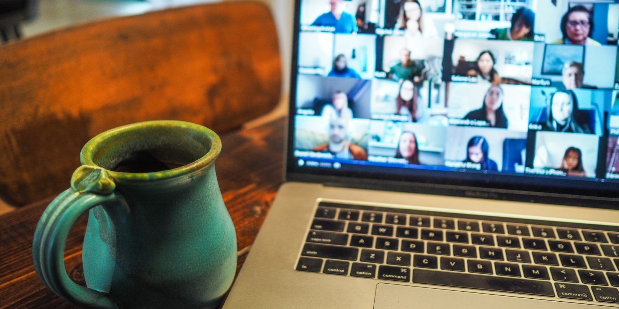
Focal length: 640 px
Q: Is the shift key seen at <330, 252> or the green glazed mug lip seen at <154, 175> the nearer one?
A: the green glazed mug lip
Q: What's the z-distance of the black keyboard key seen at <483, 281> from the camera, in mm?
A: around 417 mm
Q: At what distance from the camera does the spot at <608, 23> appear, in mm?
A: around 485 mm
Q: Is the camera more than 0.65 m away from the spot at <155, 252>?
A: nope
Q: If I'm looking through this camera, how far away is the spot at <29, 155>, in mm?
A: around 667 mm
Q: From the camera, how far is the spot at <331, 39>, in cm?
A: around 51.6 cm
